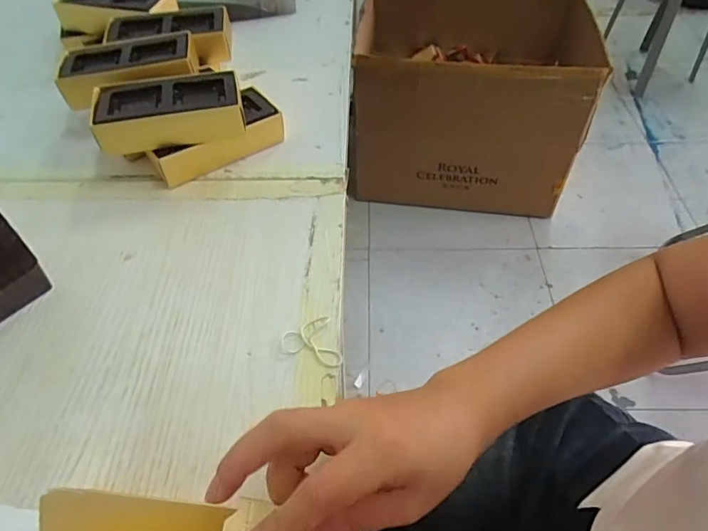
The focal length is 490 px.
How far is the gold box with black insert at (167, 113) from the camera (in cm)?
40.8
